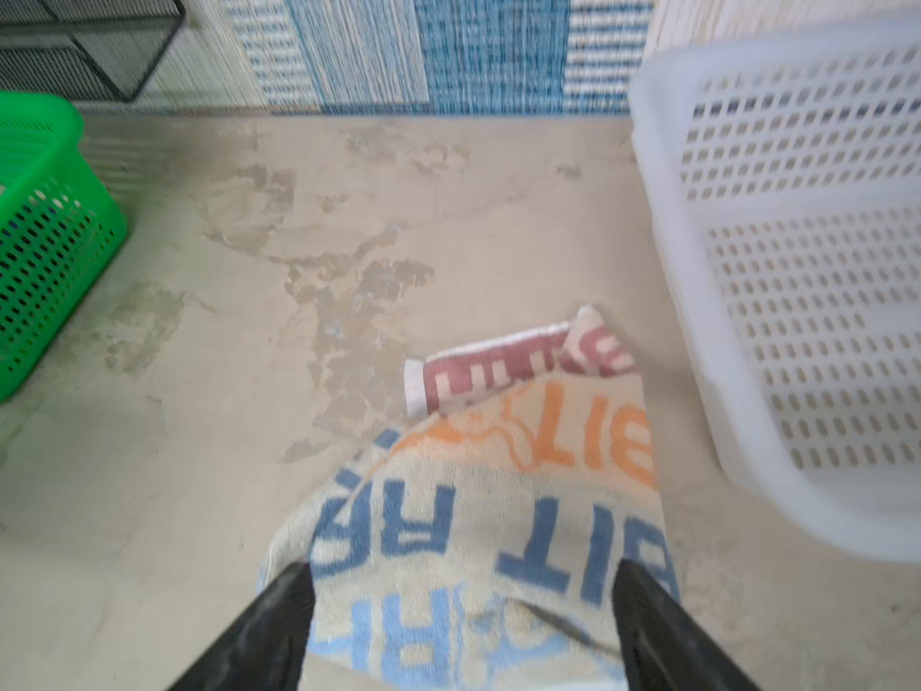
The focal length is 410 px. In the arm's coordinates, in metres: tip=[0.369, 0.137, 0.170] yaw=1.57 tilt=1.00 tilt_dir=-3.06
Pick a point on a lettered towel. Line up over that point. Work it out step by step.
Lettered towel: pixel (467, 536)
Spot straight below the gripper: (492, 604)
Gap right in the image ≈ -0.009 m
Gap up in the image ≈ 0.027 m
Image right, in the arm's axes = (cos(yaw), sin(yaw)) = (cos(1.57), sin(1.57)) = (0.001, 1.000)
Image up, in the arm's axes = (-sin(yaw), cos(yaw)) = (-1.000, 0.001)
Move = gap right · image right + gap up · image up = -0.009 · (0.001, 1.000) + 0.027 · (-1.000, 0.001) = (-0.027, -0.009) m
Goal = tip + move = (0.369, 0.137) + (-0.027, -0.009) = (0.342, 0.128) m
Length of the move = √((-0.027)² + (-0.009)²) = 0.028 m
Lined up already (within 0.02 m)? 0.028 ≥ 0.02, so no
